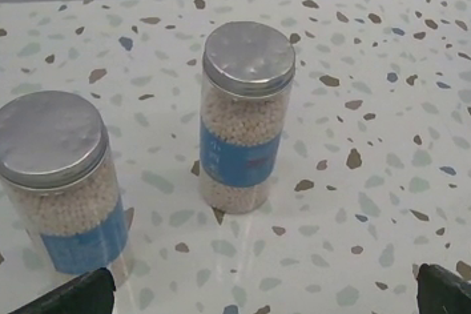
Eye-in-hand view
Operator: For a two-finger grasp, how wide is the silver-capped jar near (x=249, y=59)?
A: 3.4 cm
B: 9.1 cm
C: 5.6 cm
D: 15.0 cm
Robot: C
